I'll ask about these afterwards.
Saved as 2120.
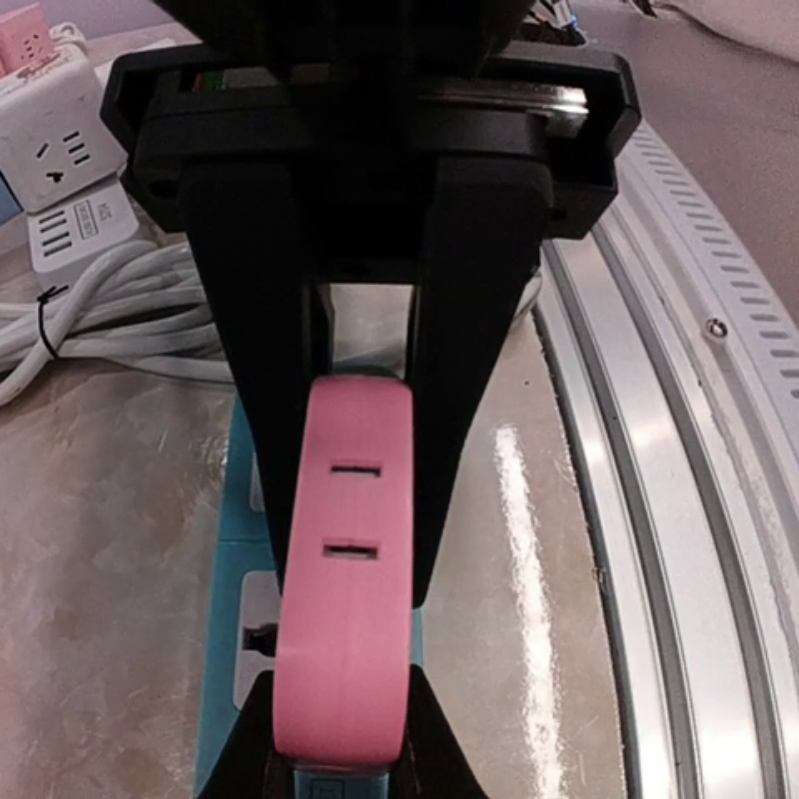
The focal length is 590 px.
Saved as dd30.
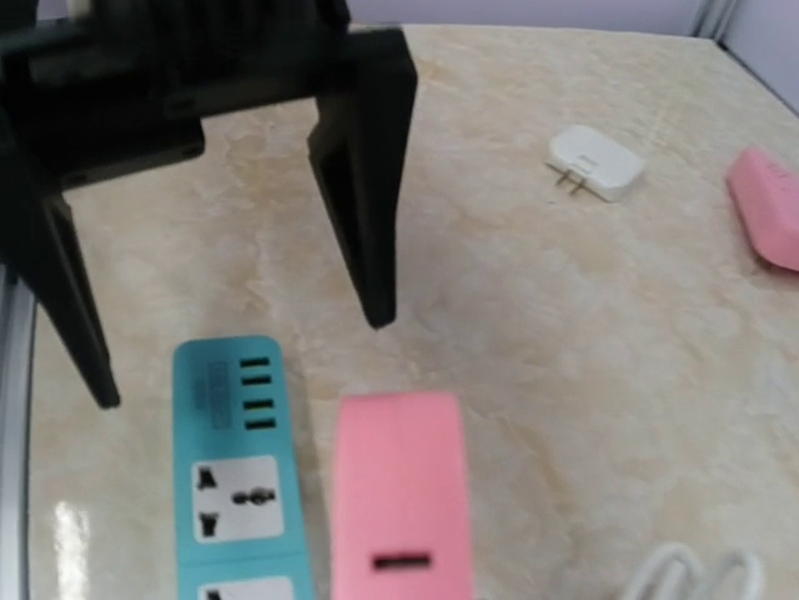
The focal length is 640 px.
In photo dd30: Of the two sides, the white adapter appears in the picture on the right.
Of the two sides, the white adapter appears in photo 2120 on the left.
